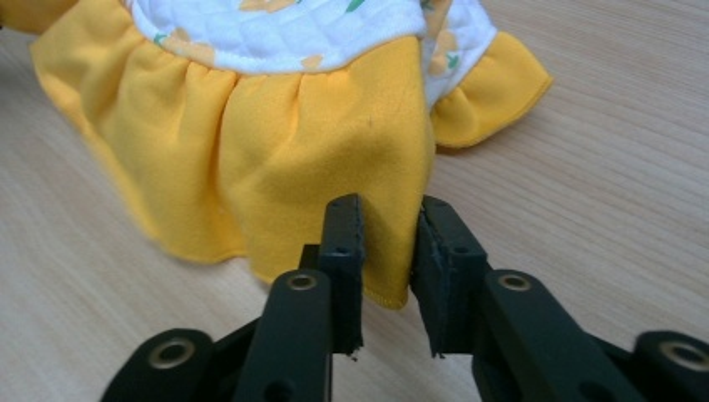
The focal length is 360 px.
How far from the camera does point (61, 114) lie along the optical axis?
0.200 meters

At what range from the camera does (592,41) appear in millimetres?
185

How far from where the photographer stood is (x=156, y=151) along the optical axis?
136 mm

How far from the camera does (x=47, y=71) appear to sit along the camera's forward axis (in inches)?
7.11

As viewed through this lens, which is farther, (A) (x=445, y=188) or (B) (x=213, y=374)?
(A) (x=445, y=188)

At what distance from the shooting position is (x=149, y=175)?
139 mm

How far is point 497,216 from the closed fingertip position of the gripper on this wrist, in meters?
0.058

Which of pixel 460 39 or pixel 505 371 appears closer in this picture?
pixel 505 371

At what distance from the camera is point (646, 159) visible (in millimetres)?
150

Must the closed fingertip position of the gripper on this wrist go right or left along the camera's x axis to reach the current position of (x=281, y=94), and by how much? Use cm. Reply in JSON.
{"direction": "left", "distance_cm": 3.2}

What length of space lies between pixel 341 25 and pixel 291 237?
7.4cm

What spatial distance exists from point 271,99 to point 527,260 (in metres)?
0.107

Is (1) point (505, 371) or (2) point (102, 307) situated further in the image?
(2) point (102, 307)

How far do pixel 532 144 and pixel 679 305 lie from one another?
0.077 metres

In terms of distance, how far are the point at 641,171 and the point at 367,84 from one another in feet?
0.409

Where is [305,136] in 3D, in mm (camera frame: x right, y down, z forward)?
(-14, -19, 104)

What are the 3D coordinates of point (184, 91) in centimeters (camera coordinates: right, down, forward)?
(-6.5, -4.3, 14.0)

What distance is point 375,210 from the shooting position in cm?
9.8

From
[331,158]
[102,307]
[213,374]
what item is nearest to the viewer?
[213,374]

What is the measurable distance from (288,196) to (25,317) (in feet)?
0.414

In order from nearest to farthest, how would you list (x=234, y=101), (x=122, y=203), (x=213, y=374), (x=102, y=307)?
(x=213, y=374) → (x=234, y=101) → (x=102, y=307) → (x=122, y=203)

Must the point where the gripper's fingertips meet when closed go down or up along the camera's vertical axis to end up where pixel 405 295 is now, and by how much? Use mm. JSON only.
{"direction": "down", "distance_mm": 17}

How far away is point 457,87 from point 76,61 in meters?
0.176

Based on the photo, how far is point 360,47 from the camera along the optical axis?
113 millimetres

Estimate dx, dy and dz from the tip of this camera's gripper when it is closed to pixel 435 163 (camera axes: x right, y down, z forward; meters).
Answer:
(0.027, -0.025, 0.047)

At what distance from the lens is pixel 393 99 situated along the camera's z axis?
9.4 centimetres

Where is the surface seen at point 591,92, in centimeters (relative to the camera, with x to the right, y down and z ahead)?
(11.2, -5.1, 16.9)
